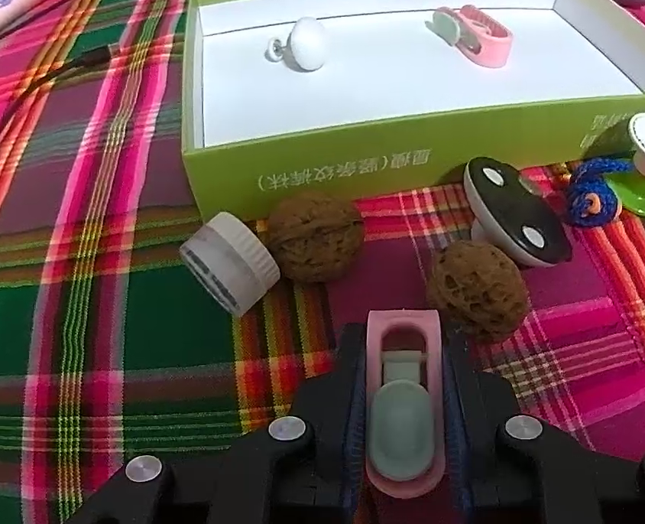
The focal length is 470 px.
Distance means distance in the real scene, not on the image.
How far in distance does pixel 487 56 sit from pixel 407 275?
13.6cm

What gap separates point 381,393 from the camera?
0.101m

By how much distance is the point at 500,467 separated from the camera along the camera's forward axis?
0.233 ft

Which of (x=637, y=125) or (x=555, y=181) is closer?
(x=637, y=125)

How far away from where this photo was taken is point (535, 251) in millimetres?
130

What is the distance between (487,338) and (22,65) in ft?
1.013

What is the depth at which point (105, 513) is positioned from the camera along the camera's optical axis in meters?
0.062

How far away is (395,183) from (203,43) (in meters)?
0.148

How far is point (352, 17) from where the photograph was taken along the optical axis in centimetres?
24.6

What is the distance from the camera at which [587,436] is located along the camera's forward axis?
0.374 feet

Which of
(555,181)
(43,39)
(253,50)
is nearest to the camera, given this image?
(555,181)

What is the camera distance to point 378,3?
0.795 ft

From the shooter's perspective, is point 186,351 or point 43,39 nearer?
point 186,351

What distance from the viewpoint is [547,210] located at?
150mm

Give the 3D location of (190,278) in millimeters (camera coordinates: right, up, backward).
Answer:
(-44, -6, -152)

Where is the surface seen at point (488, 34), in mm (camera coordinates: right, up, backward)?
(85, 120, -216)

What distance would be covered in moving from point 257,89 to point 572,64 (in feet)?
0.572

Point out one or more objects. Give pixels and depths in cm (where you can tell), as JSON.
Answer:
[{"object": "white jar", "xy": [230, 261], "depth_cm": 12.7}, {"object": "pink clip", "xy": [476, 36], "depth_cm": 20.8}, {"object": "white knob", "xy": [303, 42], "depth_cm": 19.9}, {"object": "green box", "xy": [324, 154], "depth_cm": 14.4}, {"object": "blue-and-orange cord", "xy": [594, 197]}, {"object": "grey lever", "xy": [403, 416], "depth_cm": 9.8}]
